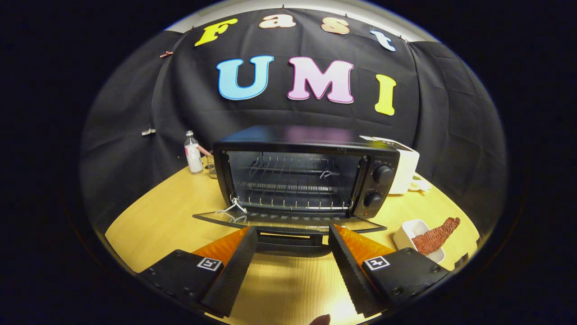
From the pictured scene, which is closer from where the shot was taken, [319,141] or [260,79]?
[319,141]

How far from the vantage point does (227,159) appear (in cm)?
24.6

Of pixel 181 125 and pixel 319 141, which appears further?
pixel 181 125

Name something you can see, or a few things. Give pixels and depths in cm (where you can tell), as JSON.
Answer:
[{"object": "small white dish", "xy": [408, 232], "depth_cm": 18.1}, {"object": "white bottle", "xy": [194, 153], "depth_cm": 47.3}, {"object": "black toaster oven", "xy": [307, 173]}, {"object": "white appliance", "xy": [405, 169], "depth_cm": 33.9}]

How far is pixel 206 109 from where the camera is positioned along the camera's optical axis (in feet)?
2.15

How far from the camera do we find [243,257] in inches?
3.50

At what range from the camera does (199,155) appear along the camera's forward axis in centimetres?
49.3

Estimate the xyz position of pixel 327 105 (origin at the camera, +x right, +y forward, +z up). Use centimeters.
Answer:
(17.8, 68.9, 37.3)

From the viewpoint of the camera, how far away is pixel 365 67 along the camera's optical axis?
1.886 ft

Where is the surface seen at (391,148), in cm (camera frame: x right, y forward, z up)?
(17.4, 21.9, 4.0)

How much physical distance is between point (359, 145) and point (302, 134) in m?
0.11

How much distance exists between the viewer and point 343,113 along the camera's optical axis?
0.70 m

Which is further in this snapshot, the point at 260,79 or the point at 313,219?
the point at 260,79

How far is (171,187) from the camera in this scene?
1.312 ft

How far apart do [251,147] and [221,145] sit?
57mm

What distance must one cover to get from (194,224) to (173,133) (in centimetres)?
77.3

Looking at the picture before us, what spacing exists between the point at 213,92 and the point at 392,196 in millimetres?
975

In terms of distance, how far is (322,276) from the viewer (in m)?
0.16
